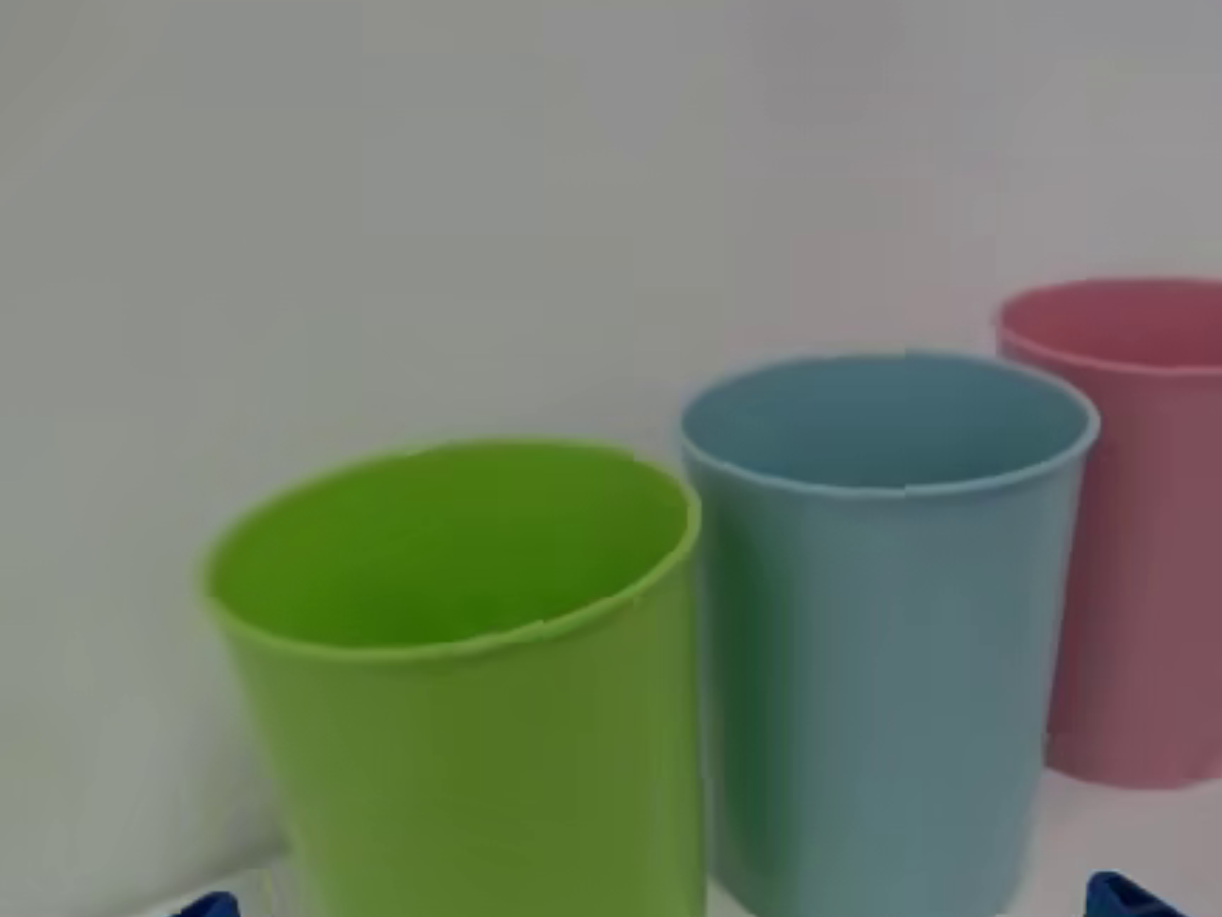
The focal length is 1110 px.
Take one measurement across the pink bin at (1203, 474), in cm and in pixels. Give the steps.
Physical size ≈ 26.5 cm
Edge pixels: (1178, 281), (1178, 785)
Apparent size = 785 - 281 = 504 px
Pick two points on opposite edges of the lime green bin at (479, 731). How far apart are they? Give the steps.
Physical size ≈ 14.2 cm
Edge pixels: (282, 797), (700, 790)
Apparent size = sqrt((700 - 282)^2 + (797 - 790)^2) = 418 px
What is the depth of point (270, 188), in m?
0.455
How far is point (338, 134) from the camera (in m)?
0.462
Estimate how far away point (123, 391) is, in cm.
45.1
